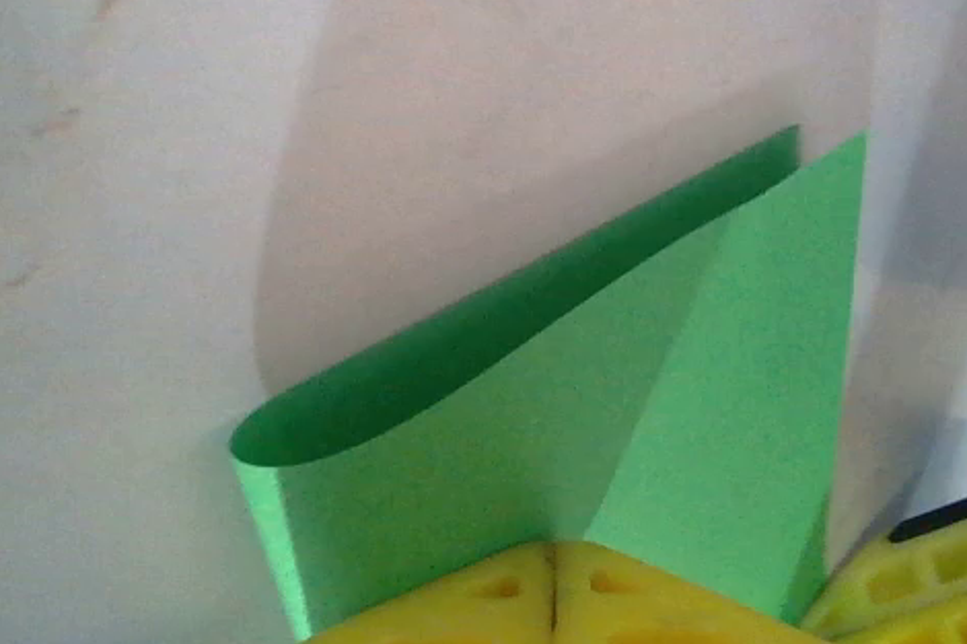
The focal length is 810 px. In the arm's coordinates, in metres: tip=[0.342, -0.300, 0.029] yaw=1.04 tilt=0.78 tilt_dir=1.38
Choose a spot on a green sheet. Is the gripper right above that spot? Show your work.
Green sheet: pixel (630, 398)
Where the gripper would land: (501, 553)
Offset right in the picture ≈ 0.022 m
Offset up in the picture ≈ 0.015 m
Picture right, in the arm's axes = (cos(yaw), sin(yaw)) = (cos(1.04), sin(1.04)) = (0.506, 0.862)
Picture up, in the arm's axes = (-sin(yaw), cos(yaw)) = (-0.862, 0.506)
Move = offset right × picture right + offset up × picture up = 0.022 × (0.506, 0.862) + 0.015 × (-0.862, 0.506) = (-0.002, 0.027) m
Goal = tip + move = (0.342, -0.300) + (-0.002, 0.027) = (0.340, -0.273) m
Length of the move = √((-0.002)² + 0.027²) = 0.027 m
Lined up (within 0.02 m)? 0.027 ≥ 0.02, so no
